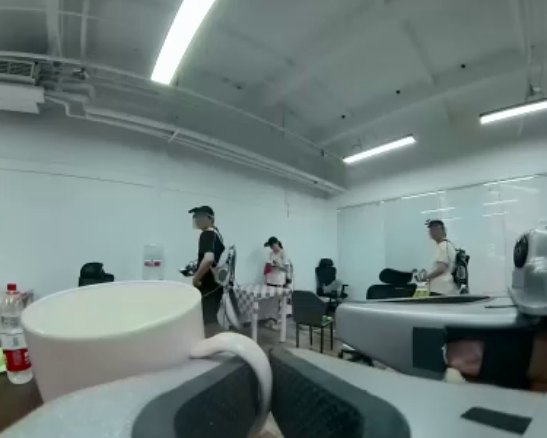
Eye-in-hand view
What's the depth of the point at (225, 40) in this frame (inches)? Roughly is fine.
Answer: ~89 inches
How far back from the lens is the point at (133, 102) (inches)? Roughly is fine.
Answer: ~92 inches
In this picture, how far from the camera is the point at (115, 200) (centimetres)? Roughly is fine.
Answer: ~235 centimetres
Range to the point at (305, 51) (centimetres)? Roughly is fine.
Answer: ~248 centimetres
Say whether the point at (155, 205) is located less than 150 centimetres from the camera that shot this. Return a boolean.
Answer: false
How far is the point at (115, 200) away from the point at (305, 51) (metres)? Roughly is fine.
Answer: ~3.02 metres
